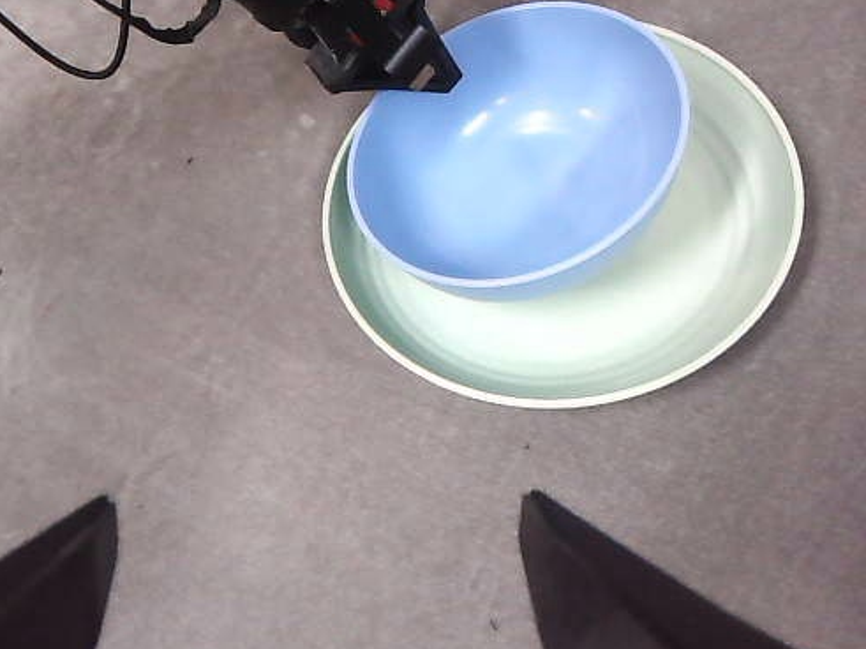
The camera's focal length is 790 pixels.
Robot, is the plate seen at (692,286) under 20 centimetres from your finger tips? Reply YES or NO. NO
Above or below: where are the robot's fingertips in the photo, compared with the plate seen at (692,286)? below
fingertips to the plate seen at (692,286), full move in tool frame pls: right: 15.5 centimetres / down: 3.2 centimetres / forward: 21.2 centimetres
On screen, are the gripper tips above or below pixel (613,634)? above
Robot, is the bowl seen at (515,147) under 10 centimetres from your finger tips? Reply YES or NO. NO
